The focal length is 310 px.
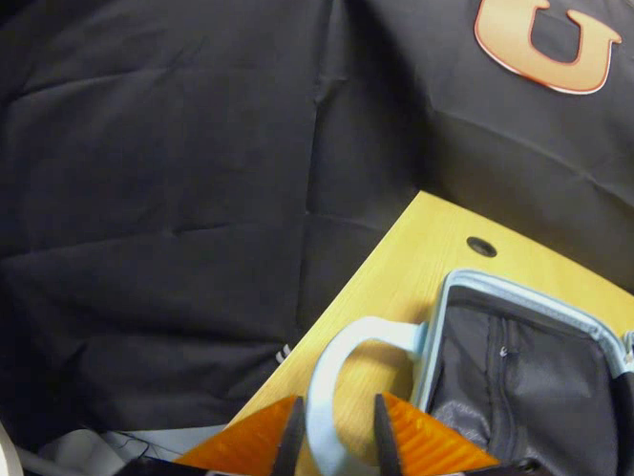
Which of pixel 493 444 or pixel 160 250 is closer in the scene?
pixel 493 444

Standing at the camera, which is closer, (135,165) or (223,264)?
(135,165)

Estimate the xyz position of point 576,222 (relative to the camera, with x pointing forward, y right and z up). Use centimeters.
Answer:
(43.3, 49.3, 5.4)

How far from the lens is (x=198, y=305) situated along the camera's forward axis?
2.144 feet

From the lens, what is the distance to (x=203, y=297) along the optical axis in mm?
652

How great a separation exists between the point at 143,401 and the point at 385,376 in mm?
831

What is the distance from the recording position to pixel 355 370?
184 mm

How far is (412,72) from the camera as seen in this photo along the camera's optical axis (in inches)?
18.77

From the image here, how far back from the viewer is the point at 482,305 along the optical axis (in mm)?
219

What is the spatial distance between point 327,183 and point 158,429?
0.919 meters

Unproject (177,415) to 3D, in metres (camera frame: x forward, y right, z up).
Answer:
(0.671, -0.423, -0.552)

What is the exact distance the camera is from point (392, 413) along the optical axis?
0.107 metres

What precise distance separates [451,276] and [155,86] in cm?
55.3

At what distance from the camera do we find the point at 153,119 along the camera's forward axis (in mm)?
448

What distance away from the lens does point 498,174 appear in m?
0.486

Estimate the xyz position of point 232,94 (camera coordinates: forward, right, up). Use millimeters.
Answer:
(487, -158, 299)

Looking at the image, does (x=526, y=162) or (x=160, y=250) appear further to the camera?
(x=160, y=250)

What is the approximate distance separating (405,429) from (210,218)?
1.846 ft

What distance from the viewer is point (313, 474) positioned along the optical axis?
117mm

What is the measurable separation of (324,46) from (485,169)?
1.375 feet

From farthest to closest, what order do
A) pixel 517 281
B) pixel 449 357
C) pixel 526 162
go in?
pixel 526 162 > pixel 517 281 > pixel 449 357

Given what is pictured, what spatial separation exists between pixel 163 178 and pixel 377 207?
0.440m

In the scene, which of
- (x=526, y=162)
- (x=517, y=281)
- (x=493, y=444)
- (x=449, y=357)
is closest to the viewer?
(x=493, y=444)
